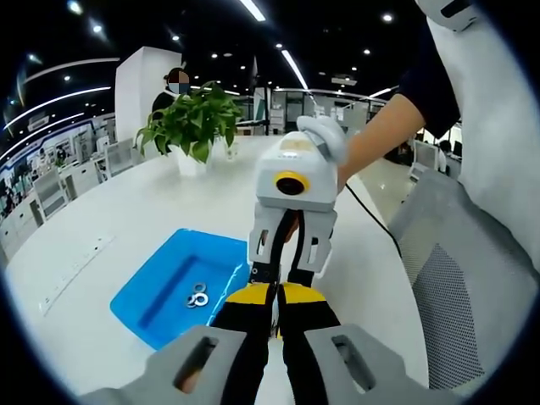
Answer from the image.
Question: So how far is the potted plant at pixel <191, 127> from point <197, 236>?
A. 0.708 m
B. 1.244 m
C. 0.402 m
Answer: C

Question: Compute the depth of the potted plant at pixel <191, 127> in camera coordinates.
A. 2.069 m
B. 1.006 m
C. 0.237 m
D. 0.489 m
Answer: D

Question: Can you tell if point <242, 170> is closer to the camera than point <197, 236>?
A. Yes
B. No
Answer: B

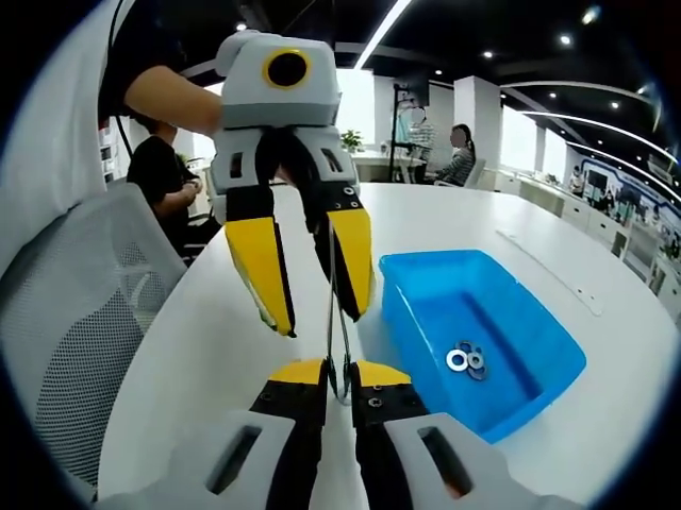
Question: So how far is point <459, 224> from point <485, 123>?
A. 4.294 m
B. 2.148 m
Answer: A

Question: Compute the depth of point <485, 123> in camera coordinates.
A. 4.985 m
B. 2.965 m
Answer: B

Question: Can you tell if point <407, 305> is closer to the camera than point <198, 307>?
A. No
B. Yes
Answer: B

